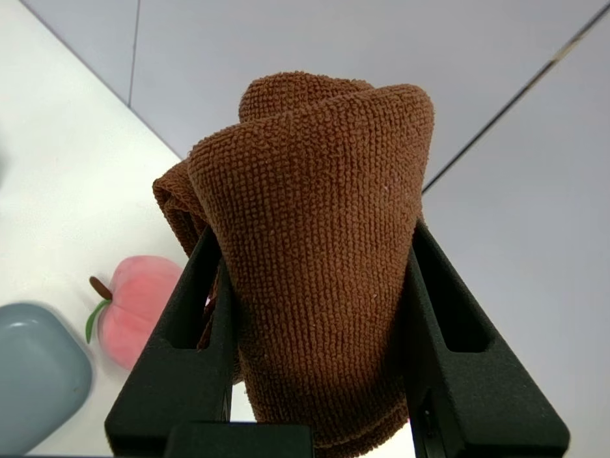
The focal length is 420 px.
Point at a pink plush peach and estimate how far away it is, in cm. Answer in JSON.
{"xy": [147, 274], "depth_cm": 42.9}
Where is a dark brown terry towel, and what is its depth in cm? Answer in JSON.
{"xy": [300, 181], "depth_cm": 7.6}
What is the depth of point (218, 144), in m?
0.078
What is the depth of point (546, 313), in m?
0.379
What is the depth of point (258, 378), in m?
0.093
